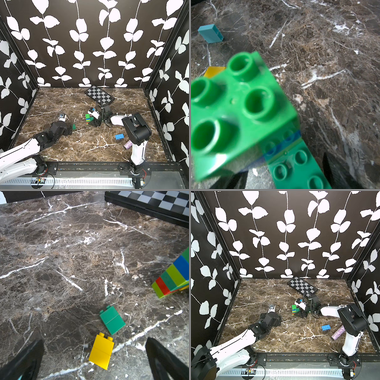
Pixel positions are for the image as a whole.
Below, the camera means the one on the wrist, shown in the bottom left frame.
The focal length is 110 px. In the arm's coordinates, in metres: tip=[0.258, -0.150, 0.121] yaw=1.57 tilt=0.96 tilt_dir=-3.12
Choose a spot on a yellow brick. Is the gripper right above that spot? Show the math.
Yellow brick: at (100, 353)
Spot straight below the gripper: (94, 342)
Gap right in the picture ≈ 0.010 m
Gap up in the picture ≈ -0.015 m
Picture right, in the arm's axes = (cos(yaw), sin(yaw)) = (cos(1.57), sin(1.57)) = (0.001, 1.000)
Picture up, in the arm's axes = (-sin(yaw), cos(yaw)) = (-1.000, 0.001)
Move = gap right × picture right + gap up × picture up = 0.010 × (0.001, 1.000) + (-0.015) × (-1.000, 0.001) = (0.015, 0.010) m
Goal = tip + move = (0.258, -0.150) + (0.015, 0.010) = (0.273, -0.140) m
Length of the move = √(0.015² + 0.010²) = 0.018 m
Lined up (within 0.02 m)? 0.018 < 0.02, so yes
